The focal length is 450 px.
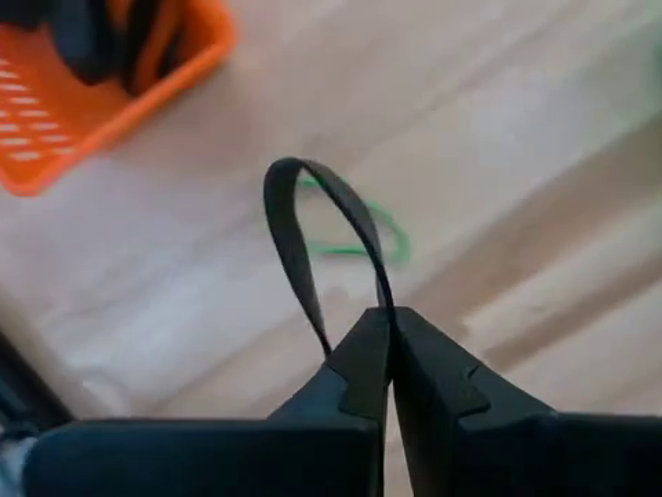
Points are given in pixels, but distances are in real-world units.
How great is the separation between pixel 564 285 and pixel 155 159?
0.24m

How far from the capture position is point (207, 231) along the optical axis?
9.59 inches

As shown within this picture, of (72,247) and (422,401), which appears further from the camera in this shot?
(72,247)

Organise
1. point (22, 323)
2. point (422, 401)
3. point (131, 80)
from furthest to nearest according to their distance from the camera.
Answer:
point (22, 323)
point (131, 80)
point (422, 401)

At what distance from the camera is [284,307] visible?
0.827 ft

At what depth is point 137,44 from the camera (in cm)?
21.8

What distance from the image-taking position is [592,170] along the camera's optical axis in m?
0.24

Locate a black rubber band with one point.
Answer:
[308,235]

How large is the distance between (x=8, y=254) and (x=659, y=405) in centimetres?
38.9

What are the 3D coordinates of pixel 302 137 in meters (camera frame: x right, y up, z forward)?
(-0.015, 0.058, 0.235)

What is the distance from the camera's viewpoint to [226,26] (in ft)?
0.56

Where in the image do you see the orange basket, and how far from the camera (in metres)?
(37,102), 0.222 metres

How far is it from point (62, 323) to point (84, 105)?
119 millimetres

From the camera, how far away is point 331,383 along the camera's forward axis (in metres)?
0.07

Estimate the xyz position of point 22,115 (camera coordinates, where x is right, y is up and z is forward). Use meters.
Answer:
(-0.140, 0.061, 0.209)

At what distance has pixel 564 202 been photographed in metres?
0.24

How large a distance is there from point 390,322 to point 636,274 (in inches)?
8.88

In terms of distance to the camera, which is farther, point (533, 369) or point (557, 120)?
point (533, 369)

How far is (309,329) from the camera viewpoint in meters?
0.25
